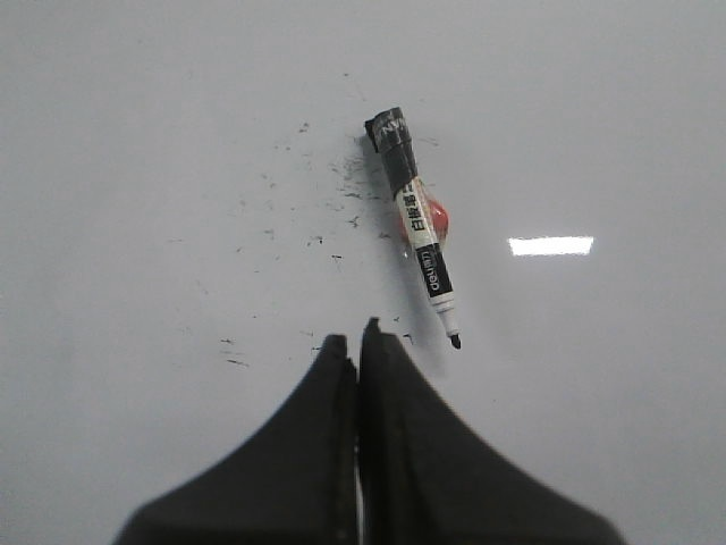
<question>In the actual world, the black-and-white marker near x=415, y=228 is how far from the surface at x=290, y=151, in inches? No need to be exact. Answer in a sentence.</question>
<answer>Taking depth into account, the black-and-white marker near x=415, y=228 and the surface at x=290, y=151 are 4 in apart.</answer>
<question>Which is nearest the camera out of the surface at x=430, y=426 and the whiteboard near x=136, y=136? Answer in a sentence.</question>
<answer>Comparing the surface at x=430, y=426 and the whiteboard near x=136, y=136, the smaller distance from the camera belongs to the surface at x=430, y=426.</answer>
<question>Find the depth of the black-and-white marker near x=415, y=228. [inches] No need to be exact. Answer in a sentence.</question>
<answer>Along the camera's viewing axis, the black-and-white marker near x=415, y=228 is 12 in out.</answer>
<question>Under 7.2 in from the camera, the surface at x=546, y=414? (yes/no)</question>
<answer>no</answer>
